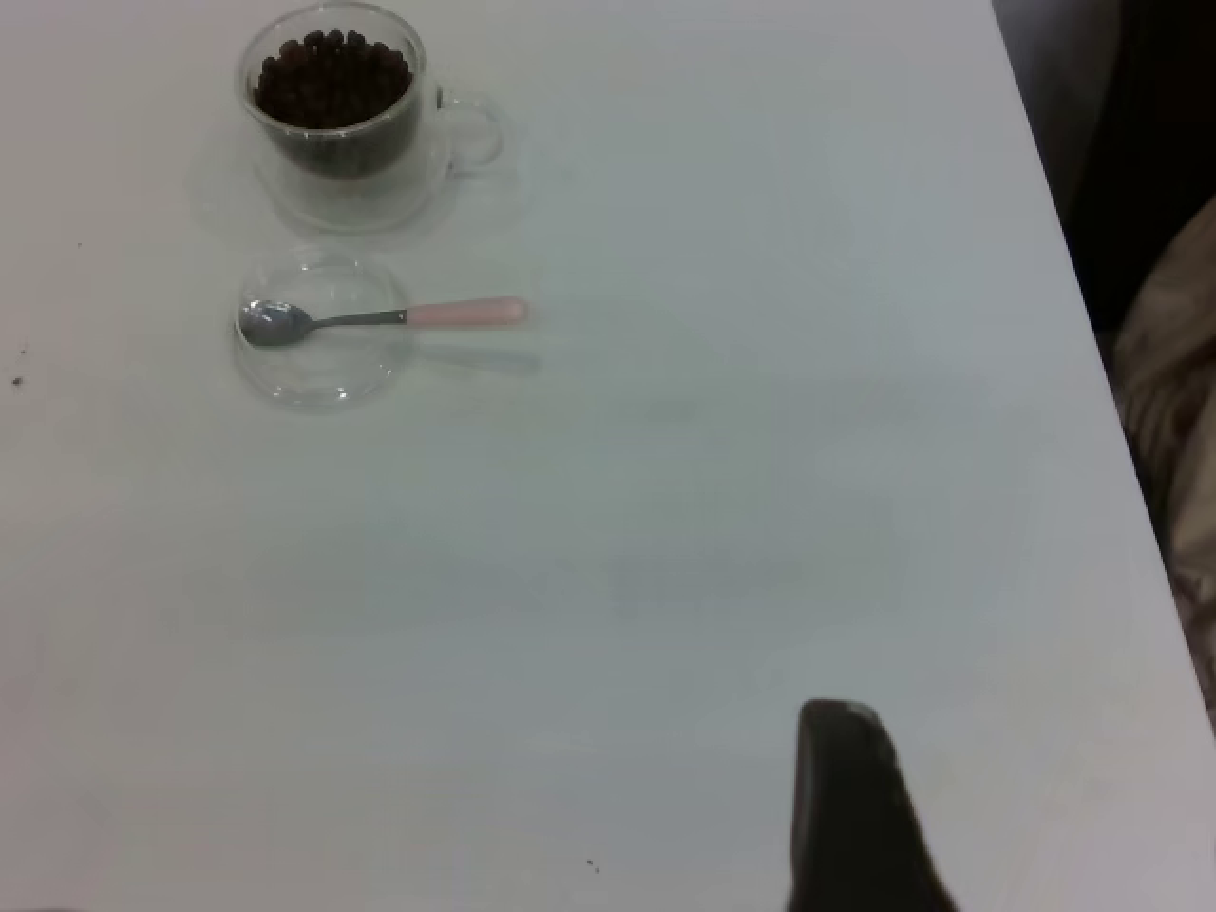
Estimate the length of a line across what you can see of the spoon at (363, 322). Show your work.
Actual span ≈ 13.5 cm
Edge pixels: (238, 324), (521, 320)
Span in the image = √((521 − 238)² + (324 − 320)²) = 283 px
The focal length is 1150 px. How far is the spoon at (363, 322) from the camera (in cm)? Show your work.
Distance from the camera = focal length × actual span / span in the image = 1150 × 13.5 / 283 = 54.9 cm
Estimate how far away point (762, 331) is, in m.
0.559
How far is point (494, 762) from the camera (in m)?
0.461
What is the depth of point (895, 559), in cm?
50.3
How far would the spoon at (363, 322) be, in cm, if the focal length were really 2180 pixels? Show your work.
Distance from the camera = focal length × actual span / span in the image = 2180 × 13.5 / 283 = 104.0 cm
